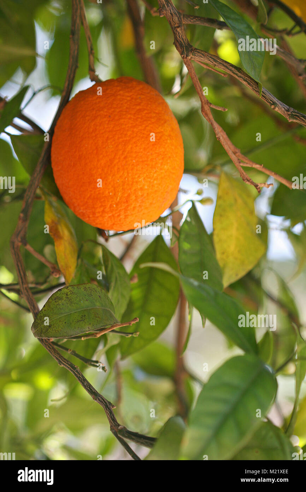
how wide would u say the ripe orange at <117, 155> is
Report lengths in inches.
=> I'd say 2.7 inches.
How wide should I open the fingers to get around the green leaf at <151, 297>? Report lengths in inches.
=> Looks like 1.2 inches.
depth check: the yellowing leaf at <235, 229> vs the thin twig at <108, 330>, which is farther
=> The yellowing leaf is further.
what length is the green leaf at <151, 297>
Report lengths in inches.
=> close to 3.2 inches
